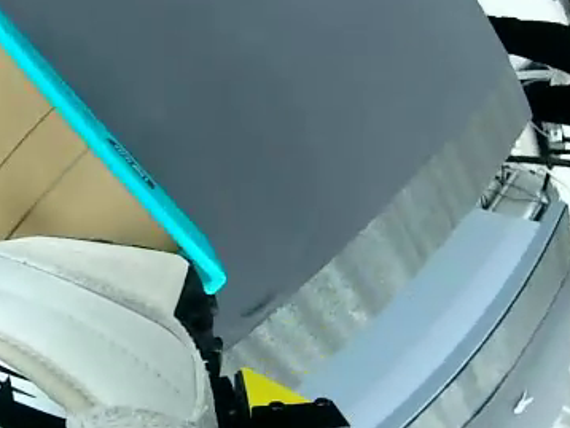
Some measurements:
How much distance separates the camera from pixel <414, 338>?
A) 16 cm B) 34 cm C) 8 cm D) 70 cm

D)

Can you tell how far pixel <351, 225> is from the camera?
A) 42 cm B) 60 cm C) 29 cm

A)

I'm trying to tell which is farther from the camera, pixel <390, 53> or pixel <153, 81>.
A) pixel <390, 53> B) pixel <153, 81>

A)

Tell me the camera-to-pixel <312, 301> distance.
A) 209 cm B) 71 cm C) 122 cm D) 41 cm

D)

